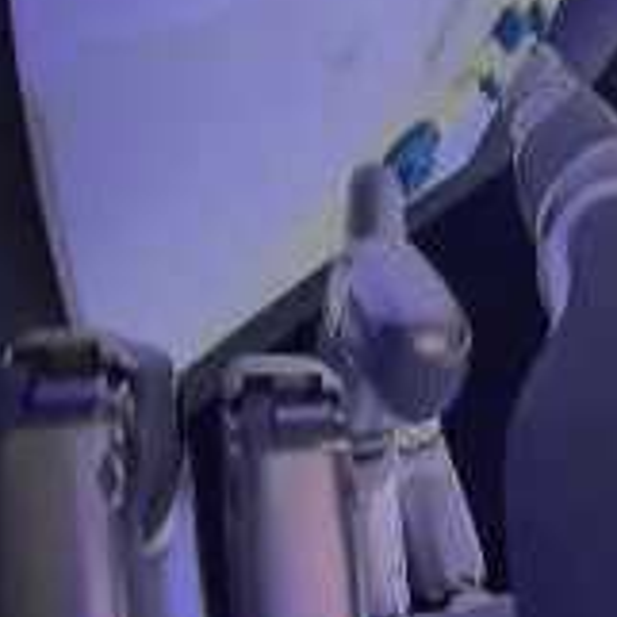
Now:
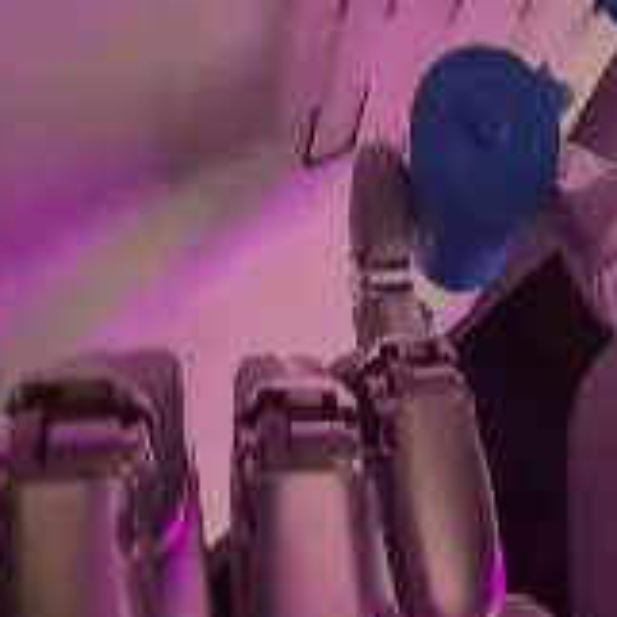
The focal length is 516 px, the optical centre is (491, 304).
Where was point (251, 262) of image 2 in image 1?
out of view
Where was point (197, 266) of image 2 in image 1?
out of view
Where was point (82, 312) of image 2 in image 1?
out of view
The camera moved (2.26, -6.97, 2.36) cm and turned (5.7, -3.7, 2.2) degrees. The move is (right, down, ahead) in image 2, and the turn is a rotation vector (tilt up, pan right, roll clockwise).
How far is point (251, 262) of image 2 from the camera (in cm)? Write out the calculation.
In image 1: out of view, so can't triangulate
Depth: about 16.0 cm
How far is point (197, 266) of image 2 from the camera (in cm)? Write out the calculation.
In image 1: out of view, so can't triangulate
Depth: about 13.8 cm
